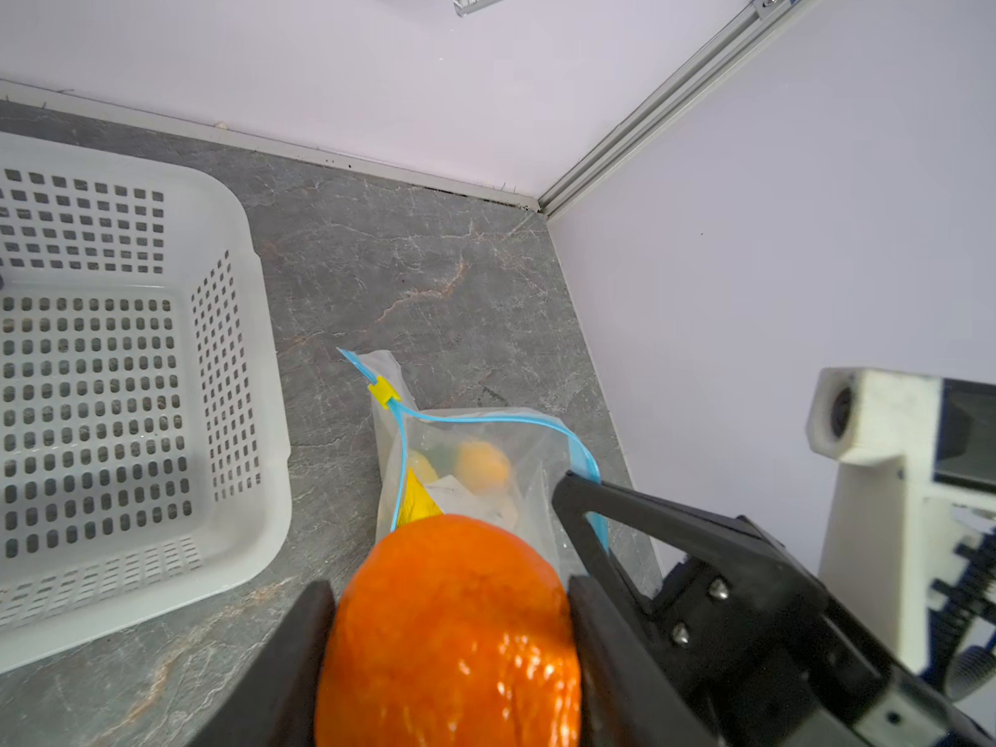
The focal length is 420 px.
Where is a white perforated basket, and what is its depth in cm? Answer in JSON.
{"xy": [62, 475], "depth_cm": 28.8}
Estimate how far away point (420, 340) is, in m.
0.499
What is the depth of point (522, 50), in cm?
48.3
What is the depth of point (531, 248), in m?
0.683
